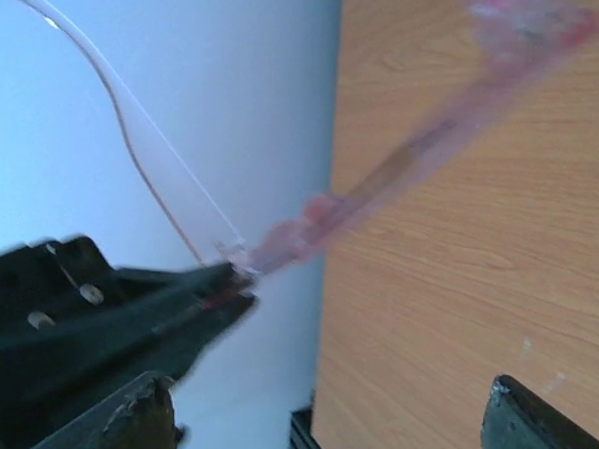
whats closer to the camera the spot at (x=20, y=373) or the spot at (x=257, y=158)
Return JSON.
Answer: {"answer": "spot at (x=20, y=373)"}
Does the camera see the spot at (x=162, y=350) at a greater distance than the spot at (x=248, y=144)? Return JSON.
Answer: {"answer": false}
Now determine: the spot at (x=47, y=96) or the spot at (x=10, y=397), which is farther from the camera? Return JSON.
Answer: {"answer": "spot at (x=47, y=96)"}
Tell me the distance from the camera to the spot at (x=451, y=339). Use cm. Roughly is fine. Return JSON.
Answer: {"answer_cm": 41}
